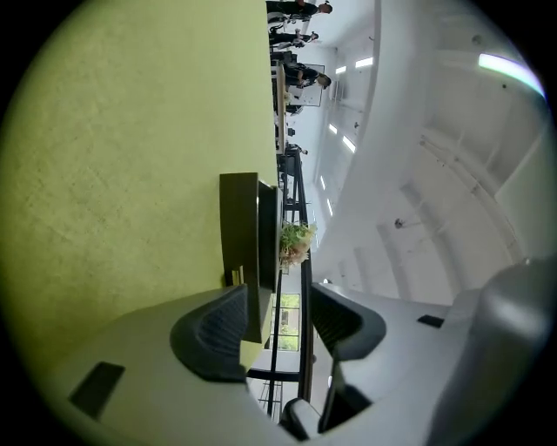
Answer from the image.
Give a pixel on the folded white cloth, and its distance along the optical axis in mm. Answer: I don't see the folded white cloth anywhere in the frame.
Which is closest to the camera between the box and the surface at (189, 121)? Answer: Between the box and the surface at (189, 121), the lens is nearest to the surface at (189, 121).
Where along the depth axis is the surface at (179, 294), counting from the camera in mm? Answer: Along the camera's viewing axis, the surface at (179, 294) is 69 mm out.
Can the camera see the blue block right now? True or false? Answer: false
